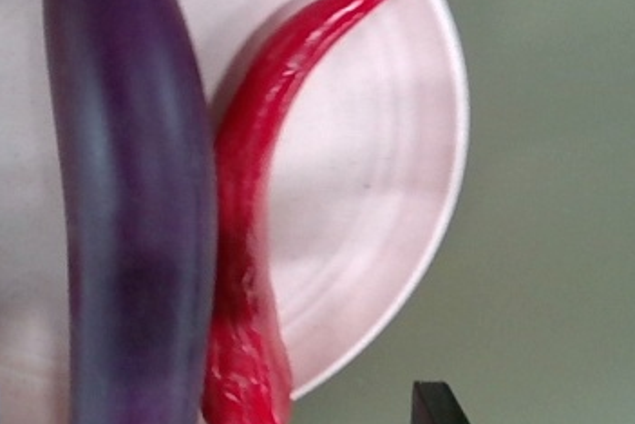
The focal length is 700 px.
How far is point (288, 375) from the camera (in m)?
0.23
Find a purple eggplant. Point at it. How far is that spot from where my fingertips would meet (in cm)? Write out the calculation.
Where the fingertips would meet: pixel (207, 396), depth ≈ 16.4 cm
Purple eggplant: pixel (134, 140), depth ≈ 15.5 cm
Ahead = object depth - fingertip depth = 15.5 - 16.4 = -0.9 cm
Right of the fingertips ≈ -1.5 cm
Down from the fingertips ≈ -6.0 cm
Straight-line distance = √(ahead² + right² + down²) = √((-0.9)² + (-1.5)² + (-6.0)²) = 6.2 cm
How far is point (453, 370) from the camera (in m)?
0.30
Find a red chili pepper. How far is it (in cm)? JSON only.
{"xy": [248, 390], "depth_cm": 21.9}
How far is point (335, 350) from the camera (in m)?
0.25
